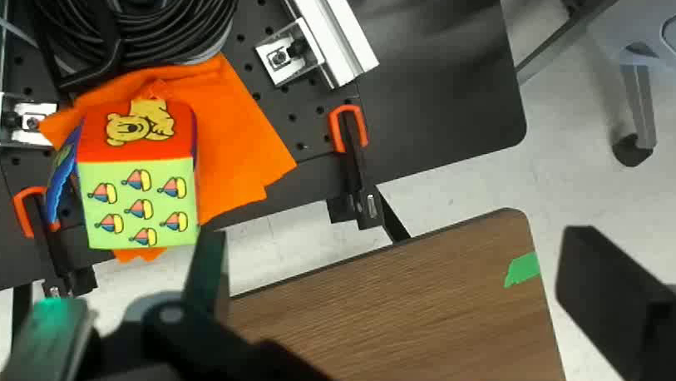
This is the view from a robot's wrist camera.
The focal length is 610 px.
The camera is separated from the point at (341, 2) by 504 millimetres.
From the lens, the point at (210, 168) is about 520 millimetres away.
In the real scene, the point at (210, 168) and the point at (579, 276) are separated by 403 millimetres, point to point.
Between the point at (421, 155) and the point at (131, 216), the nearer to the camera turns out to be the point at (131, 216).
